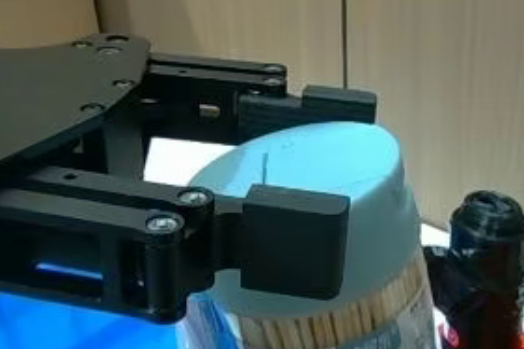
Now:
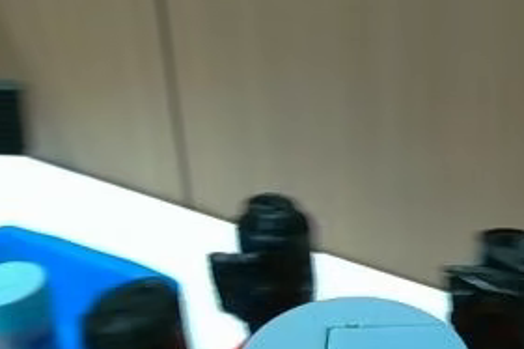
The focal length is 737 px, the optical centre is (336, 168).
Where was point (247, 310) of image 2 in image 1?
[453, 309]
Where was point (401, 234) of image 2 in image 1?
out of view
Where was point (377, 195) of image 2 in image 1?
out of view
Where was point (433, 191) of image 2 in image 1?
out of view
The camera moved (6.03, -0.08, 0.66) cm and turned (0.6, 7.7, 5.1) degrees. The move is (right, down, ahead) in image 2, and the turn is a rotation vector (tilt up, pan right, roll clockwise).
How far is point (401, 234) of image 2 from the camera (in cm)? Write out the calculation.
In image 1: out of view, so can't triangulate
Estimated depth ≈ 57.8 cm
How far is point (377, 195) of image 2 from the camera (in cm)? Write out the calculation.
In image 1: out of view, so can't triangulate
Estimated depth ≈ 57.8 cm
